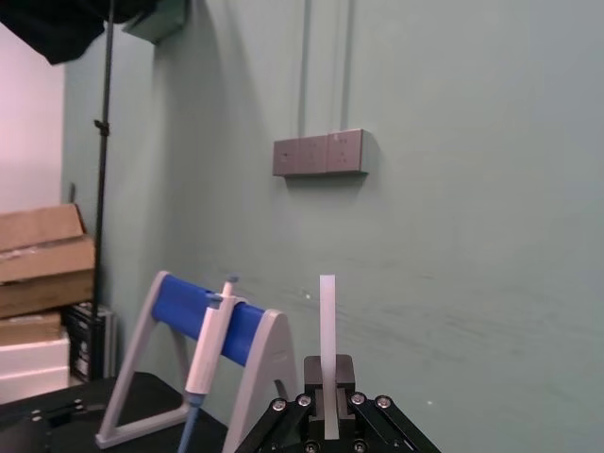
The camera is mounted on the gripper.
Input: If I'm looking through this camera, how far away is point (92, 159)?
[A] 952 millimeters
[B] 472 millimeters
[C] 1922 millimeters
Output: C
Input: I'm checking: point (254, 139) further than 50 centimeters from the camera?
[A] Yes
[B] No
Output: A
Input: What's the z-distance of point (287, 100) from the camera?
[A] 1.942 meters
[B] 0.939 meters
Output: B
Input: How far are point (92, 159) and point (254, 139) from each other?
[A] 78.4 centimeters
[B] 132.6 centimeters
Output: B
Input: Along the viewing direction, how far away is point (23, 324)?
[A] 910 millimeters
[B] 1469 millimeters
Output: B
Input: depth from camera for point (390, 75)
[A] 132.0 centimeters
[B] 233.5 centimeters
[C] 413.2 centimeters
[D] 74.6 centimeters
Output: D
